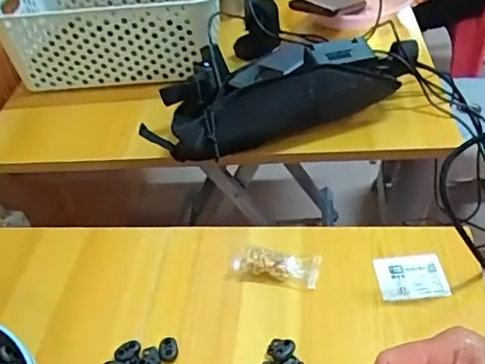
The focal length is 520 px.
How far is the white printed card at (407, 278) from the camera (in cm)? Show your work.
Edges: (377, 281), (445, 274)
Real size ≈ 6.2 cm
Size in pixels = √((445 − 377)² + (281 − 274)²) = 68 px
Distance = focal length × real size ÷ size in pixels = 520 × 6.2 ÷ 68 = 47.4 cm
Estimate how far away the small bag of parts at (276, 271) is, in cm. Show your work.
Edges: (232, 260), (319, 274)
Real size ≈ 8.0 cm
Size in pixels = √((319 − 232)² + (274 − 260)²) = 88 px
Distance = focal length × real size ÷ size in pixels = 520 × 8.0 ÷ 88 = 47.3 cm
